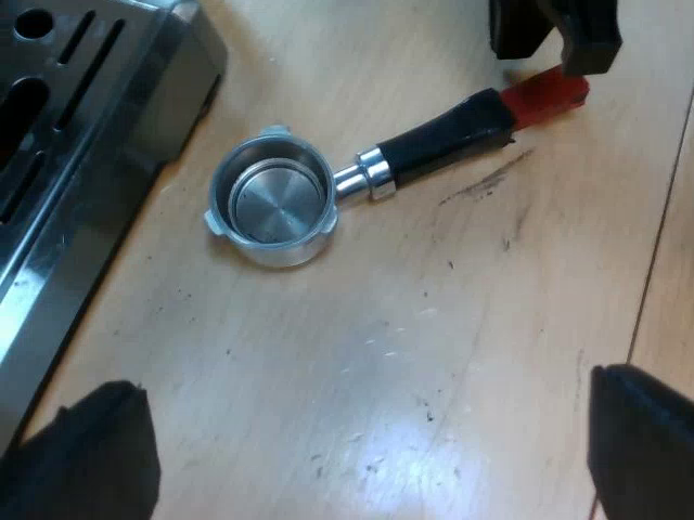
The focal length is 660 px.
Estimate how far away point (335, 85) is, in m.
0.38
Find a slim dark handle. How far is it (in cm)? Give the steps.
Location: (478, 127)
Edges: (389, 164), (510, 111)
Size in pixels = √((510 − 389)² + (164 − 111)²) = 132 px
Real size ≈ 7.0 cm
Distance from the camera = focal length × real size ÷ size in pixels = 660 × 7.0 ÷ 132 = 35.0 cm
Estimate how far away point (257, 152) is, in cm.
32.0
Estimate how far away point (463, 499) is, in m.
0.30
